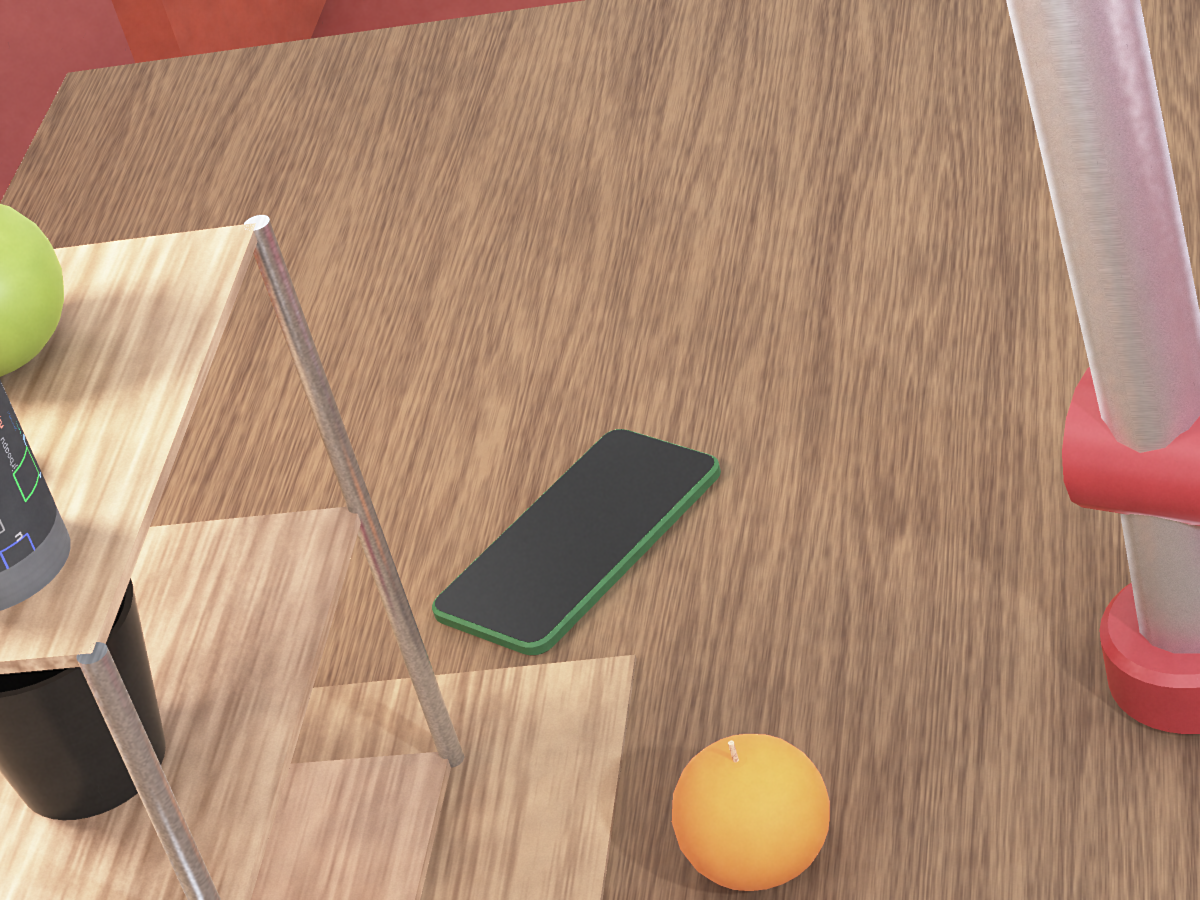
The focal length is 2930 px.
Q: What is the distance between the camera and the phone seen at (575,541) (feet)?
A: 4.7 ft
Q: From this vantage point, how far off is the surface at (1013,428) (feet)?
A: 4.7 ft
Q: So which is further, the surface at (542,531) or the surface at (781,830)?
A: the surface at (542,531)
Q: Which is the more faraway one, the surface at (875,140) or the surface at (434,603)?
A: the surface at (875,140)
